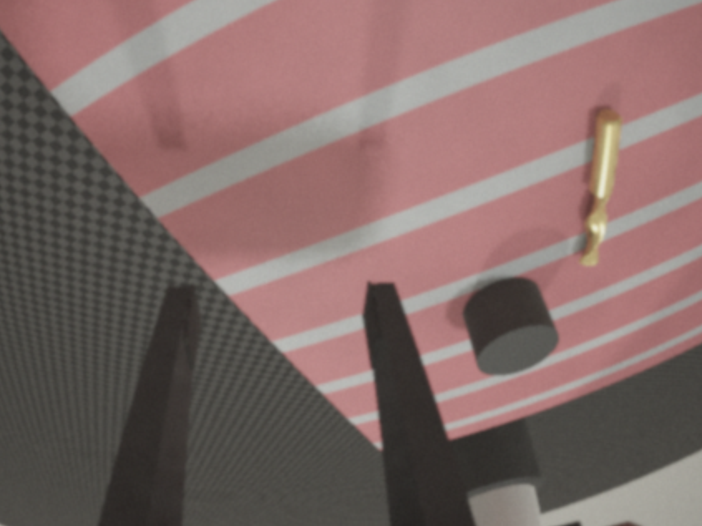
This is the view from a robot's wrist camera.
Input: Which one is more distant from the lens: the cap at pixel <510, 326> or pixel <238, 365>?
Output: pixel <238, 365>
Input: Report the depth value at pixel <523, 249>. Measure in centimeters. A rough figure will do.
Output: about 19 centimeters
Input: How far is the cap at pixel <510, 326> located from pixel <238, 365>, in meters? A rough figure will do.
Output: about 1.26 meters
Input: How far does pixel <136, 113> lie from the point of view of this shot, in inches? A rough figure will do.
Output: about 5 inches
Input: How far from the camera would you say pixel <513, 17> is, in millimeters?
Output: about 123 millimeters
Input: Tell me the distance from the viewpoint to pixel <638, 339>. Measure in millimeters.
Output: about 267 millimeters
